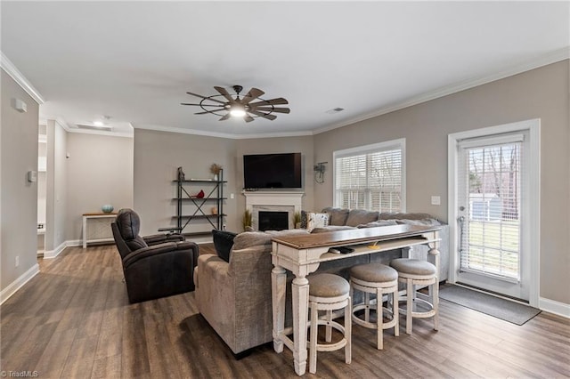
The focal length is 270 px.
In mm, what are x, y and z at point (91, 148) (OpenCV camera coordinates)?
(-4620, -988, 6438)

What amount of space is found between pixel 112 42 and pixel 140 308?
279 centimetres

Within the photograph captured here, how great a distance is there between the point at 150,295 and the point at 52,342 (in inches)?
40.6

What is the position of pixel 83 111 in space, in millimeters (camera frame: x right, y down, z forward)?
(-3652, -1411, 4887)

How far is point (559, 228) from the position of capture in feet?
9.25

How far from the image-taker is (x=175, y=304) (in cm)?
313

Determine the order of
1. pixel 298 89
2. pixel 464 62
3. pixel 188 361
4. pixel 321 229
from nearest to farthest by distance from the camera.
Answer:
pixel 188 361 → pixel 321 229 → pixel 464 62 → pixel 298 89

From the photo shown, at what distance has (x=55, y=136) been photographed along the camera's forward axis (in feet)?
17.3

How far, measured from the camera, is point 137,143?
585 centimetres

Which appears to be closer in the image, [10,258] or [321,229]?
[321,229]

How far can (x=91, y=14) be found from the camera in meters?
2.20

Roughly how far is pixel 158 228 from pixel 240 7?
5.15 meters

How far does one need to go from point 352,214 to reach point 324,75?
258cm

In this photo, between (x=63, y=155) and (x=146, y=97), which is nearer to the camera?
(x=146, y=97)

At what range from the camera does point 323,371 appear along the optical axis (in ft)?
6.35

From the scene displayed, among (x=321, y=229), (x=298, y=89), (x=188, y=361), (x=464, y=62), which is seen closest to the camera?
(x=188, y=361)

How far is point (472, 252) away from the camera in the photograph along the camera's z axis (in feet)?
11.7

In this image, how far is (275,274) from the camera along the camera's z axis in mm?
2053

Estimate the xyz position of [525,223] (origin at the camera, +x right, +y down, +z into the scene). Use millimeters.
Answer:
(2747, 392, 3090)

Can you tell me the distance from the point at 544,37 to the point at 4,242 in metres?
6.16

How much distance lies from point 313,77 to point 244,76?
0.89 meters

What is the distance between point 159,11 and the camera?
215cm

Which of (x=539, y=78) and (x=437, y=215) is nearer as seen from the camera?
(x=539, y=78)
